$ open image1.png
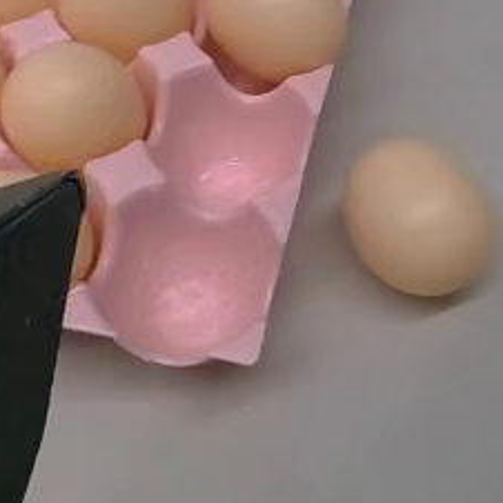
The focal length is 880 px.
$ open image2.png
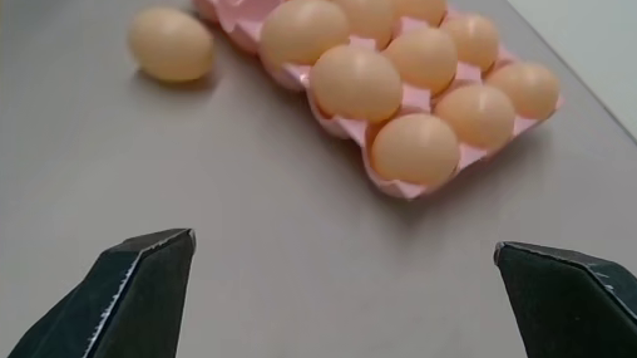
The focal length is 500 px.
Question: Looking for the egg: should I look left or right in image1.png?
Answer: right

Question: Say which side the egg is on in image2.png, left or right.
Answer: left

